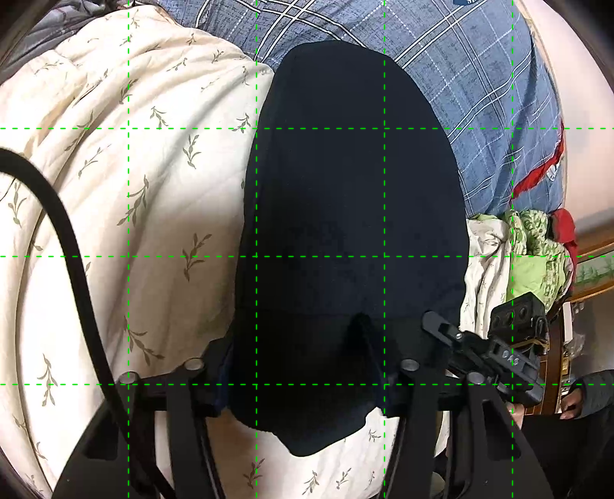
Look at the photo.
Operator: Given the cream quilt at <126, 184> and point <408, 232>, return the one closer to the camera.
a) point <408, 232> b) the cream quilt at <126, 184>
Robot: b
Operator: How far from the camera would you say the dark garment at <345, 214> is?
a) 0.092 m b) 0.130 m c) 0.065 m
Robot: b
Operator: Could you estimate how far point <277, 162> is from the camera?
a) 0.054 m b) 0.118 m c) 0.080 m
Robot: b
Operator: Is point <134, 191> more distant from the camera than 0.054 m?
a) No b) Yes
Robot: b
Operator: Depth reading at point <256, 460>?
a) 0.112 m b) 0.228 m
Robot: a
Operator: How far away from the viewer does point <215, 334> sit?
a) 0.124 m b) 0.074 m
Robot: a
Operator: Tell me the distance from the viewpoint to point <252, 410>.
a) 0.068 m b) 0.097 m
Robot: b
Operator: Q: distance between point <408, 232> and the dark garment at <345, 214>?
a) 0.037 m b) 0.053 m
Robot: b
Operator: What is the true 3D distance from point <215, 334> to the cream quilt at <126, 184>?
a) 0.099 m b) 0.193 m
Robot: a
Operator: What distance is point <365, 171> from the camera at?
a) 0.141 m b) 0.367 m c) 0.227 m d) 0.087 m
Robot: a
